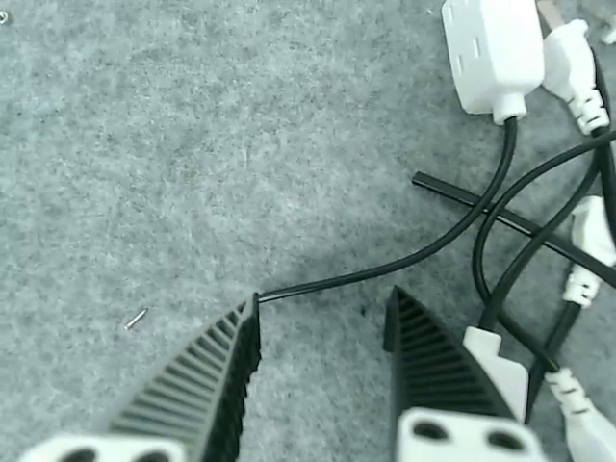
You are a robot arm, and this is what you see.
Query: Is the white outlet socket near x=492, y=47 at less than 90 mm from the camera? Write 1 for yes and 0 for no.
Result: 0
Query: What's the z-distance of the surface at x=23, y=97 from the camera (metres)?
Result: 0.156 m.
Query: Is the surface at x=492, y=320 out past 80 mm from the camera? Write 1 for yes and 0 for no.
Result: 1
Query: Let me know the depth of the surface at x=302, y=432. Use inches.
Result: Roughly 6.0 in.
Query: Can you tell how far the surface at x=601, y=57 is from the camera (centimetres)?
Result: Close to 15.4 cm.
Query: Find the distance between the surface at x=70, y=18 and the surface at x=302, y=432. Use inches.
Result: Roughly 6.6 in in a straight line.
